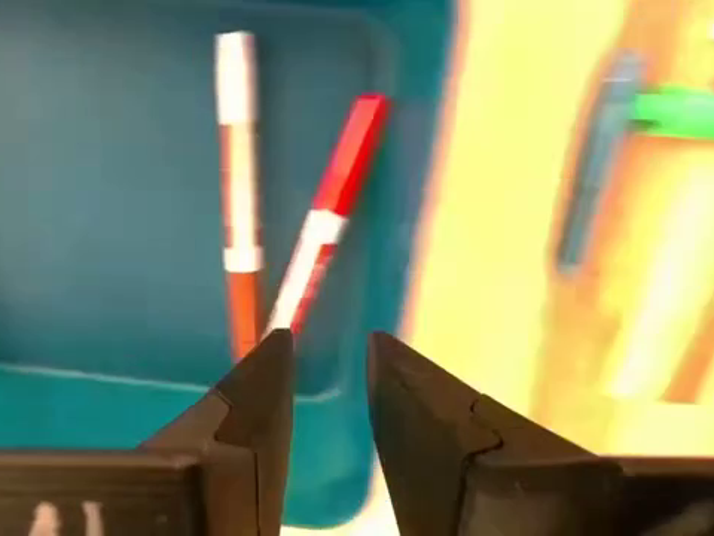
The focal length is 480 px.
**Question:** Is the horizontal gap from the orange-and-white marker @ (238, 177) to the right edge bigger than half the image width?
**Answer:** yes

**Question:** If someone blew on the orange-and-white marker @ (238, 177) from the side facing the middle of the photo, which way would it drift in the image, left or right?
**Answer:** left

